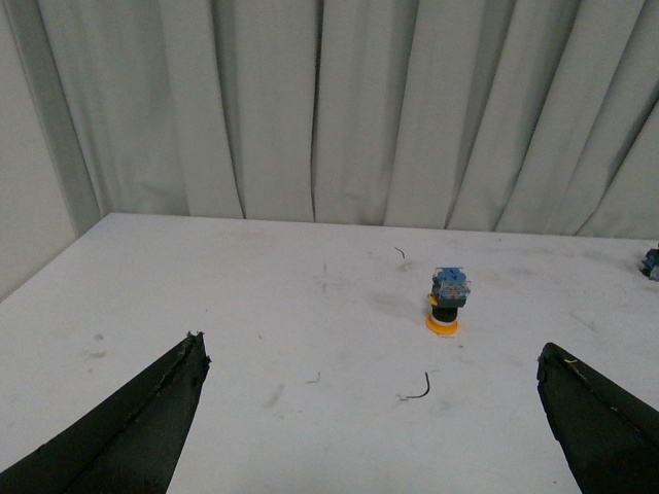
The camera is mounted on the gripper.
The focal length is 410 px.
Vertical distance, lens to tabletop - 32 cm
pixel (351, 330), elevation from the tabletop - 0 cm
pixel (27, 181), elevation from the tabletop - 12 cm
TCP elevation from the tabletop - 25 cm
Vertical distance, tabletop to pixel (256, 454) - 0 cm
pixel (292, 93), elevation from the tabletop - 22 cm
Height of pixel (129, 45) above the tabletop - 27 cm
